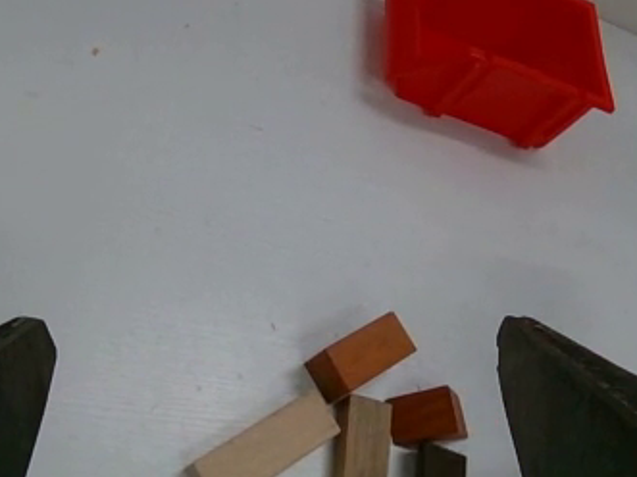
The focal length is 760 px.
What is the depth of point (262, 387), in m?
0.448
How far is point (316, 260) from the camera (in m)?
0.504
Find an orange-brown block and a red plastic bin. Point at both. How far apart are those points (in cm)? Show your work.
Orange-brown block: at (424, 416), depth: about 46.8 cm
Red plastic bin: at (493, 66), depth: about 55.8 cm
Offset in the image plane: about 24.9 cm
Depth offset = 55.8 - 46.8 = 9.0 cm
Distance = sqrt(offset in the image plane^2 + depth offset^2) = sqrt(24.9^2 + 9.0^2) = 26.5 cm
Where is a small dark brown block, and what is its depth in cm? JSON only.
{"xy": [441, 468], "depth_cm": 45.6}
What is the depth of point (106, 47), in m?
0.506
